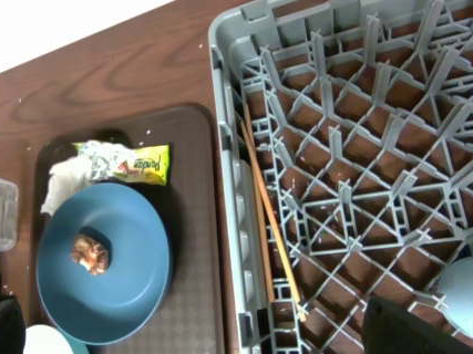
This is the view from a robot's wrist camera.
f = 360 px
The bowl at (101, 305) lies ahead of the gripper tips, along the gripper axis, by 31.3 cm.
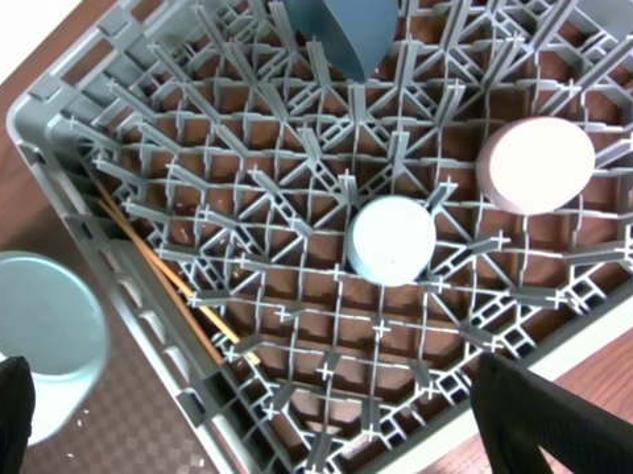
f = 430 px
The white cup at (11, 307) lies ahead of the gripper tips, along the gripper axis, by 13.0 cm.
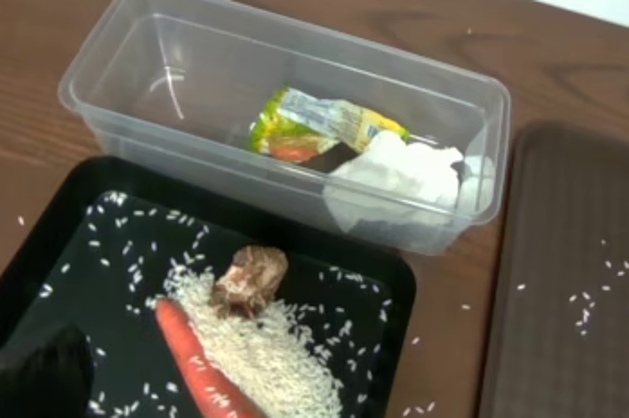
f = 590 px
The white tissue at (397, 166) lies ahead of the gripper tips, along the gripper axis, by 35.8 cm.
